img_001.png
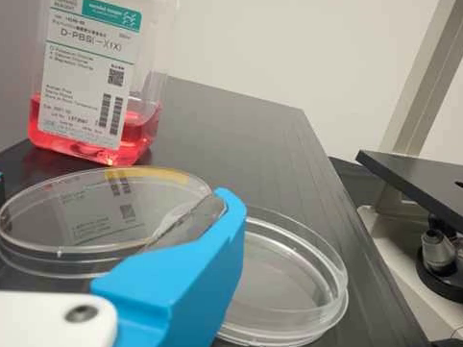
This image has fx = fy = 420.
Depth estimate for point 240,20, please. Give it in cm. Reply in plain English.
The estimated depth of point 240,20 from the camera is 102.9 cm.
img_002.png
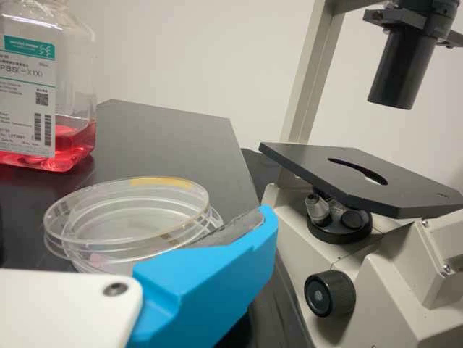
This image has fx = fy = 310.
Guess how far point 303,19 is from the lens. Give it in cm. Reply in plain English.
Point 303,19 sits 99.2 cm from the camera.
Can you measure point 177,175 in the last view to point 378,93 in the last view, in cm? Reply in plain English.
As the crow flies, point 177,175 in the last view to point 378,93 in the last view is 22.8 cm.
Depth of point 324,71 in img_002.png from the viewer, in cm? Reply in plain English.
The distance between the lens and point 324,71 in img_002.png is 45.0 cm.
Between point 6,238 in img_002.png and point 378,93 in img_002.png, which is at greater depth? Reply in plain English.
Between point 378,93 in img_002.png and point 6,238 in img_002.png, the one that lies farther from the camera is point 378,93 in img_002.png.
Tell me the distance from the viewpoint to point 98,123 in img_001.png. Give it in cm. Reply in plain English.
Relative to the camera, point 98,123 in img_001.png sits at a depth of 27.5 cm.
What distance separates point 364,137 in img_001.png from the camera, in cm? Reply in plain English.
The range from the camera to point 364,137 in img_001.png is 109.1 cm.
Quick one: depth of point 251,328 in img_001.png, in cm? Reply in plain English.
Point 251,328 in img_001.png is at a depth of 16.3 cm.
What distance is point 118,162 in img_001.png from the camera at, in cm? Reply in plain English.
Measured from the camera, point 118,162 in img_001.png is 28.7 cm away.
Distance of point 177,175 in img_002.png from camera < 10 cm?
Nope
